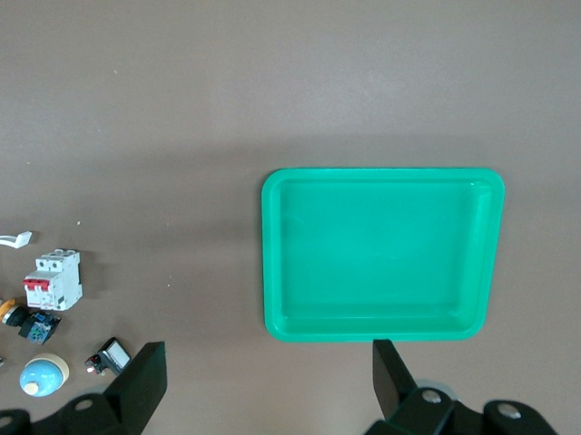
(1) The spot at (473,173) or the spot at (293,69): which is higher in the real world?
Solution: the spot at (473,173)
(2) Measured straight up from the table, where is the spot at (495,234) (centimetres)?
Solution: 2cm
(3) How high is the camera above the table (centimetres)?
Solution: 49cm
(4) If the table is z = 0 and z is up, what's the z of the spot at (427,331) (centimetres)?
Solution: 2cm
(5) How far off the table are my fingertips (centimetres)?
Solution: 35cm
